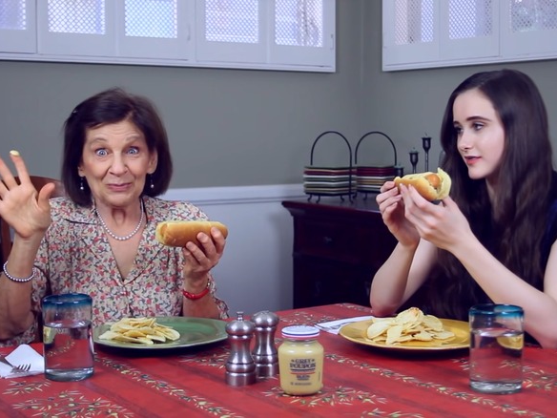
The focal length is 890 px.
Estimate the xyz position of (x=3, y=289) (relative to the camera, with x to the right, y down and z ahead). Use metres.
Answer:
(-0.57, 0.17, 1.85)

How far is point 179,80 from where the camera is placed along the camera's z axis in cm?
366

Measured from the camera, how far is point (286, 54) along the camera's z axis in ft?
12.8

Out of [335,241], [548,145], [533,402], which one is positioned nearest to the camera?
[533,402]

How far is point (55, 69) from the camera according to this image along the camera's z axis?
11.1ft

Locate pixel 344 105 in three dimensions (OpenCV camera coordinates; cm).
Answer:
(31, -48, 414)

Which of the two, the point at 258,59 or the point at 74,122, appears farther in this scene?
the point at 258,59

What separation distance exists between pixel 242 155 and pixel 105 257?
182 centimetres

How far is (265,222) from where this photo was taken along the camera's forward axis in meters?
3.92

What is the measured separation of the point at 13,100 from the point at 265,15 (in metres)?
1.15

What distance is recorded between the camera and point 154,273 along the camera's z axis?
212 cm

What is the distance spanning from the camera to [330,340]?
1.69m

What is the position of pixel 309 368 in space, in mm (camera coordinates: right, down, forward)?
(46, 235, 1308)

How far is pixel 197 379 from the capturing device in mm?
1427

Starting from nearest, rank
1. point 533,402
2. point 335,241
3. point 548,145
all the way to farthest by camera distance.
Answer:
point 533,402 → point 548,145 → point 335,241

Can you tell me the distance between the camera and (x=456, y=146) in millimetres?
2074

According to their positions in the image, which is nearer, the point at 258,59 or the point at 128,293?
the point at 128,293

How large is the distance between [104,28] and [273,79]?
0.81 m

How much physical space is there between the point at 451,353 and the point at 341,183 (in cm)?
212

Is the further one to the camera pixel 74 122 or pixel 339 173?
pixel 339 173

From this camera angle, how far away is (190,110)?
370cm

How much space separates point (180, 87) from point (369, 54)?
3.17 ft

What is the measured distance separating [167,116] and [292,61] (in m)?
0.65
